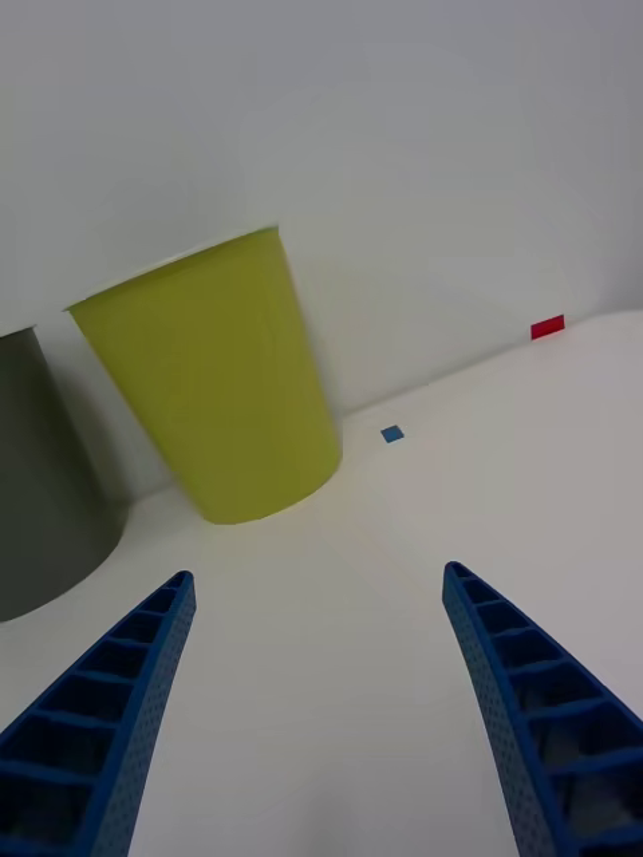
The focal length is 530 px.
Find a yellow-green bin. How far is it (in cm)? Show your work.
Location: (224, 367)
Endpoints: (171, 264), (272, 512)
Apparent size = √((272 − 171)² + (512 − 264)²) = 268 px
True size ≈ 22.8 cm
Depth = focal length × true size / apparent size = 530 × 22.8 / 268 = 45.1 cm
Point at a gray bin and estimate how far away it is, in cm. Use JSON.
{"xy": [54, 518], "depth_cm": 47.4}
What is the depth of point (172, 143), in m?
0.521
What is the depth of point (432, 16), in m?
0.517
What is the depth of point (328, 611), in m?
0.331
